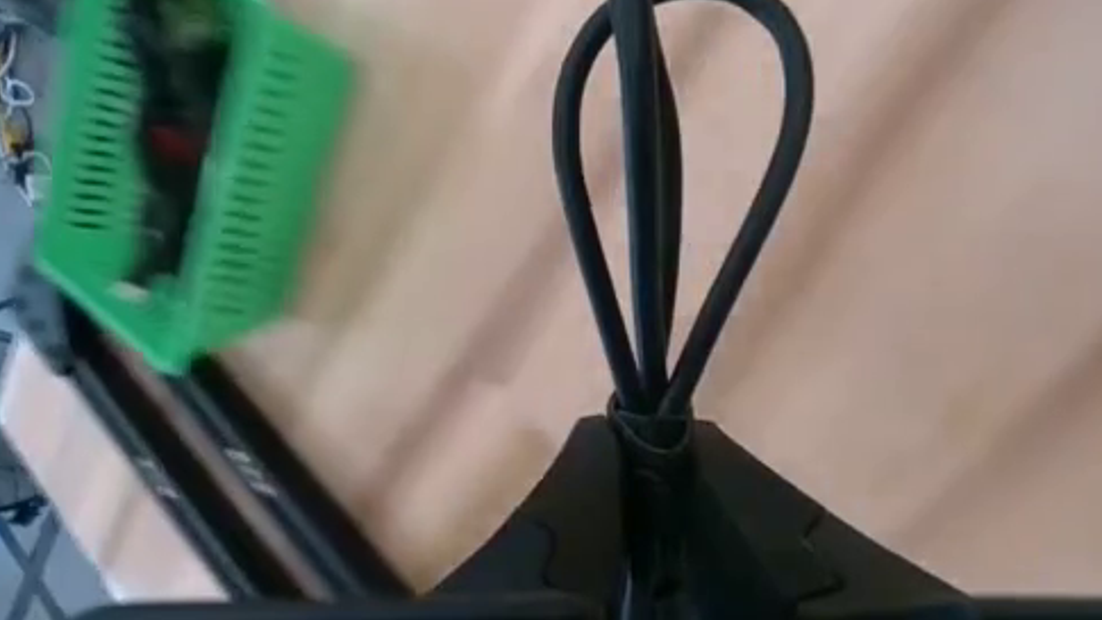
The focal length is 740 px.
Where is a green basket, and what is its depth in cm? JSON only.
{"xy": [289, 76], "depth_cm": 27.5}
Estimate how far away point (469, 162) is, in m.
0.28
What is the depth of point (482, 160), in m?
0.28
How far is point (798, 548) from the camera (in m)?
0.07
